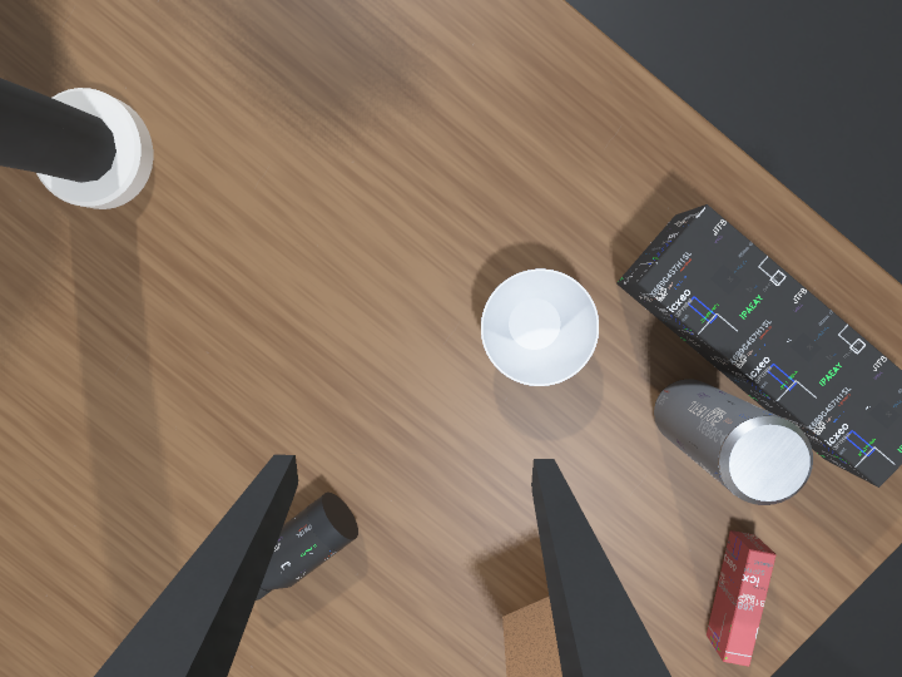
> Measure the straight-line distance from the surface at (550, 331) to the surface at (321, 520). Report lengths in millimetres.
231 mm.
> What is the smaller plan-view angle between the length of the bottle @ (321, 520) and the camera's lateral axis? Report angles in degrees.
38°.
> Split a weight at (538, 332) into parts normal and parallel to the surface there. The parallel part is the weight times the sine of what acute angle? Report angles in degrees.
0°.
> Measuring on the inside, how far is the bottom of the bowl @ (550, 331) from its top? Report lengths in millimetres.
39 mm.
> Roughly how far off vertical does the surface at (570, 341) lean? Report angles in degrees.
31°.
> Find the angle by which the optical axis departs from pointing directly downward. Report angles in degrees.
6°.
